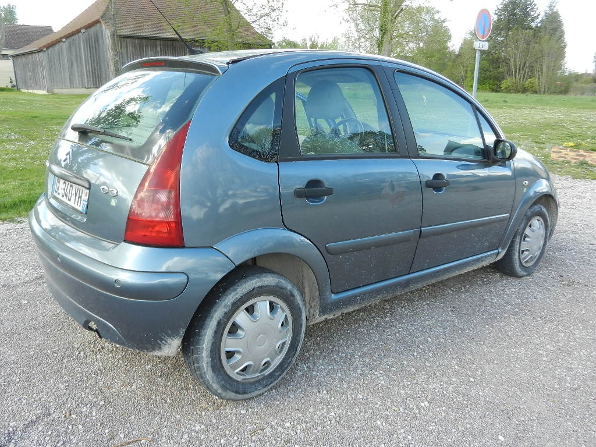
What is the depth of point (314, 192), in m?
2.185
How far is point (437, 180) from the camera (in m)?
2.766
